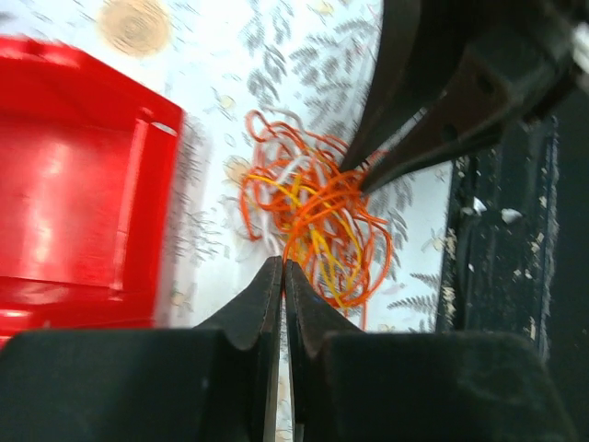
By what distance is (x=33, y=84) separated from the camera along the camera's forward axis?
17.1 centimetres

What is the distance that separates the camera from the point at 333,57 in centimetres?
25.5

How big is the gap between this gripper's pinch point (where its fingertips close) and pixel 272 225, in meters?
0.093

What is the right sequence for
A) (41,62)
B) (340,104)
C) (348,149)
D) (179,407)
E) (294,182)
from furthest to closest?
1. (340,104)
2. (294,182)
3. (348,149)
4. (41,62)
5. (179,407)

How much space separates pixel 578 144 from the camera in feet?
0.934

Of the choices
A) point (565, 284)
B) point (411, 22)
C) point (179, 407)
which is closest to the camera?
point (179, 407)

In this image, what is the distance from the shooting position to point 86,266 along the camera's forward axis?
0.217 m

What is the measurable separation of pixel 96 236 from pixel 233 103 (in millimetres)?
122

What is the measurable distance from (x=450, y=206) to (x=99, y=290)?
23.8 cm

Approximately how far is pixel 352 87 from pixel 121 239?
0.183m

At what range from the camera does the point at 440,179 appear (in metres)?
0.263

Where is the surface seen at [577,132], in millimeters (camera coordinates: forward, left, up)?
(285, -232, 74)

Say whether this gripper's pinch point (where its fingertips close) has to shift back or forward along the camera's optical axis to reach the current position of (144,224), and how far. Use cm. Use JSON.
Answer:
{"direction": "forward", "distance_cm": 4.0}

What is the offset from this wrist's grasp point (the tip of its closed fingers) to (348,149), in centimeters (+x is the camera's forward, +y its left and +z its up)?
(4.7, -3.5, 5.9)

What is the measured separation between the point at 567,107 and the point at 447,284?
6.88 inches

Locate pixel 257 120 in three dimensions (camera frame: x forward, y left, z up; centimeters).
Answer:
(24.3, 2.0, 7.0)

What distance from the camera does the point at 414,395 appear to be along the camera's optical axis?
1.20 inches

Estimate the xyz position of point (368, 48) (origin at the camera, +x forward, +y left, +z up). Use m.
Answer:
(0.260, -0.059, 0.128)

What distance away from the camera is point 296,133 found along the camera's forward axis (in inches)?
9.73

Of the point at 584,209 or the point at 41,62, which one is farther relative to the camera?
the point at 584,209

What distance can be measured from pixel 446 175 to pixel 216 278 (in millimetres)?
180

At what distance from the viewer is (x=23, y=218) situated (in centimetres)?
21.5

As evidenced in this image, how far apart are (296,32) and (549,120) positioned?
0.689ft

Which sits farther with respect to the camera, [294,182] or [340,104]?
[340,104]

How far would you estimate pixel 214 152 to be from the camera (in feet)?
0.778

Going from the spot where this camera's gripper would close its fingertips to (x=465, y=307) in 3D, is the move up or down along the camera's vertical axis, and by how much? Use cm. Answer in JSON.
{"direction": "down", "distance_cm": 4.4}

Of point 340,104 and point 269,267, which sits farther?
point 340,104
